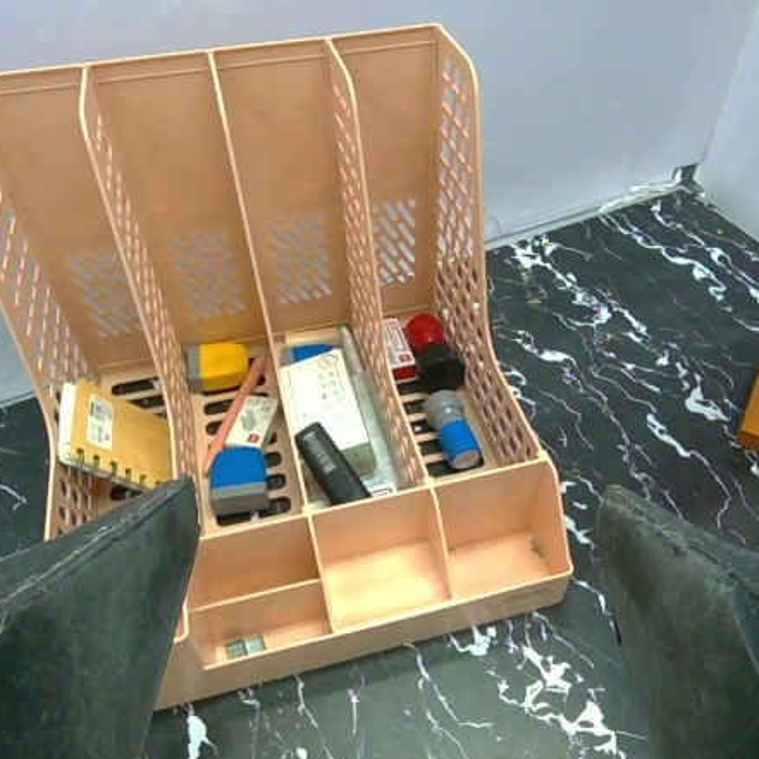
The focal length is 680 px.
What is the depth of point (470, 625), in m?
0.461
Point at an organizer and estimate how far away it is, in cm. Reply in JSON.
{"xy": [260, 197], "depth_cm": 53.1}
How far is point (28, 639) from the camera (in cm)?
8.3
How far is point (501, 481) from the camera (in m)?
0.450
